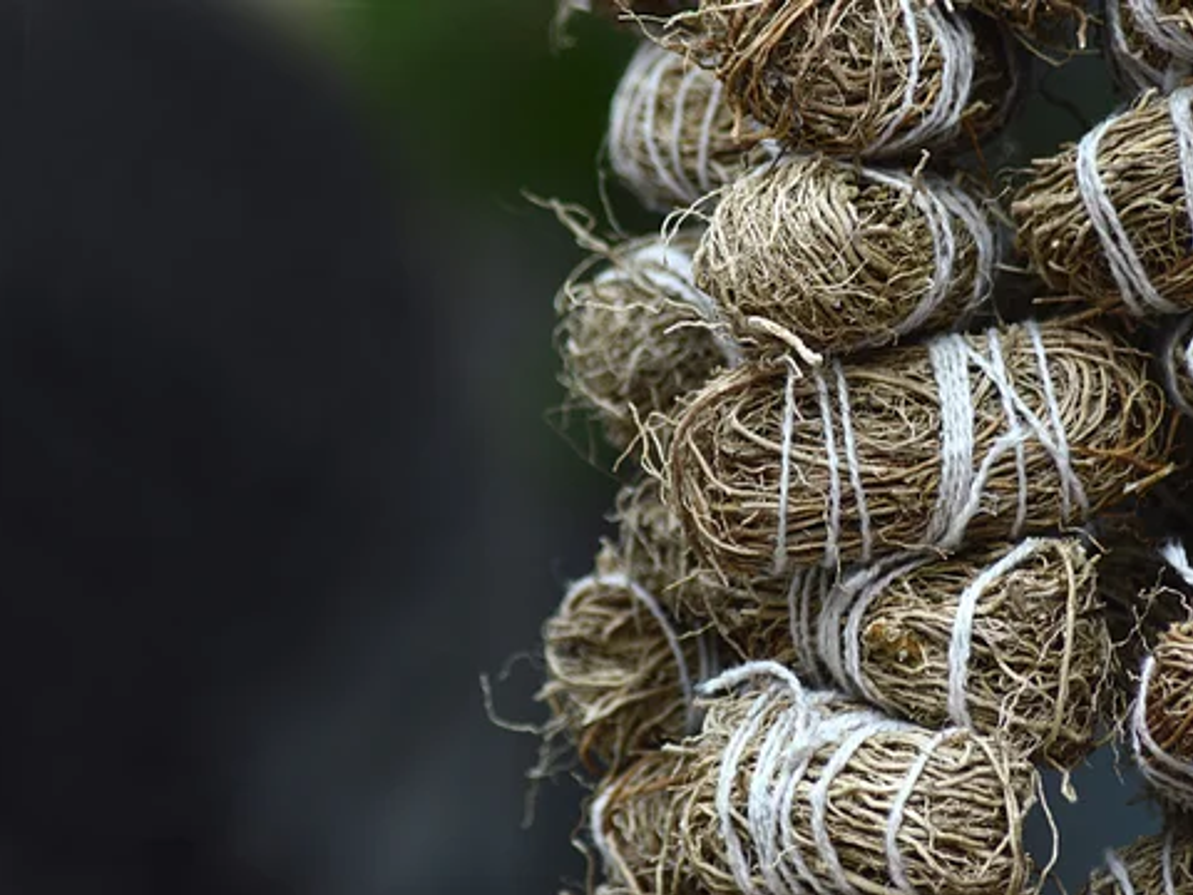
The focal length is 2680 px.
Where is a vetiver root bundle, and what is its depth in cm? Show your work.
Pixel: (913, 448)
Opposite edges: (669, 488), (1161, 403)
Apparent size = √((1161 − 669)² + (488 − 403)²) = 499 px
Actual size ≈ 8.8 cm
Distance from the camera = focal length × actual size / apparent size = 2680 × 8.8 / 499 = 47.3 cm
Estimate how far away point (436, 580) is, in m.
0.617
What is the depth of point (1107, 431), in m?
0.474
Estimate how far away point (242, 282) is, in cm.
60.4
